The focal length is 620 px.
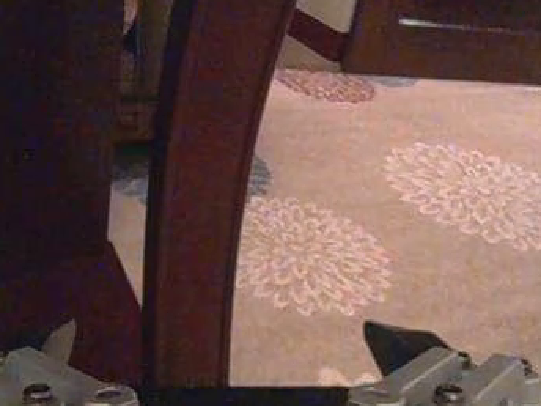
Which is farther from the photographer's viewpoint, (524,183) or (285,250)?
(524,183)

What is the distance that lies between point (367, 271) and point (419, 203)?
0.291m

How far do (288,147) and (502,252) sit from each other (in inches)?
18.76

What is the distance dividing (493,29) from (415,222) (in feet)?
3.585

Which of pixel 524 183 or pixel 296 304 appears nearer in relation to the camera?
pixel 296 304

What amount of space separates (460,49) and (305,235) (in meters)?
1.167

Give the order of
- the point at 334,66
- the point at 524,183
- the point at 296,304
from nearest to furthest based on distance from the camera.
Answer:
the point at 296,304
the point at 524,183
the point at 334,66

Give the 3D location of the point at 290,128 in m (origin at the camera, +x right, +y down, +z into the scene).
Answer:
(0.042, -0.175, 1.457)

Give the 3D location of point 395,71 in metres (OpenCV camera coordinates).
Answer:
(0.377, -0.404, 1.941)

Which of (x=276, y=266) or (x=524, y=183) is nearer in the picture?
(x=276, y=266)

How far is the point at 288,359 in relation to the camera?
0.842m

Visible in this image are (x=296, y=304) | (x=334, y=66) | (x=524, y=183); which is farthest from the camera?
(x=334, y=66)

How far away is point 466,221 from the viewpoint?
126.2cm

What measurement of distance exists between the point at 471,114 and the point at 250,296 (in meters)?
1.095

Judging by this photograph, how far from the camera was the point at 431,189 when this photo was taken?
1.348 metres

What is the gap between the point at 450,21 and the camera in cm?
194.7

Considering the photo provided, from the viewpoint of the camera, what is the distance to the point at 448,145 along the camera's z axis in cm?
156.0

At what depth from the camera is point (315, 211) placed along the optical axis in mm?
1172

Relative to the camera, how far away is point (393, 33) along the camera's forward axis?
1.889m

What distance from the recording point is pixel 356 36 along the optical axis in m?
1.863

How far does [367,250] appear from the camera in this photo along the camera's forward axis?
1.099 meters

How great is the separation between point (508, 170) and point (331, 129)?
1.380ft

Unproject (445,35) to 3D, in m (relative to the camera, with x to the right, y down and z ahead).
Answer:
(0.531, -0.516, 1.958)
